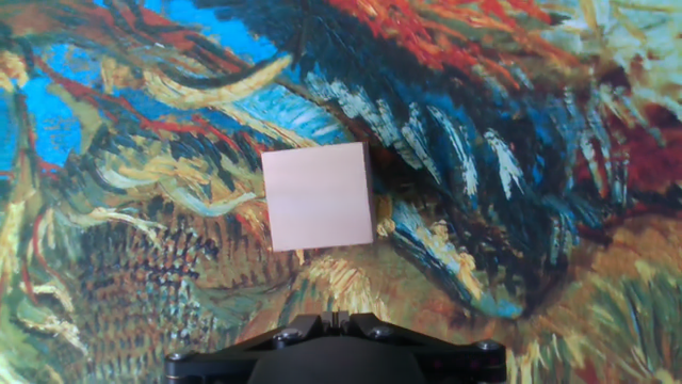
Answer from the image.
The block is roughly 6.1 cm across.
The camera is separated from the block by 27.5 cm.
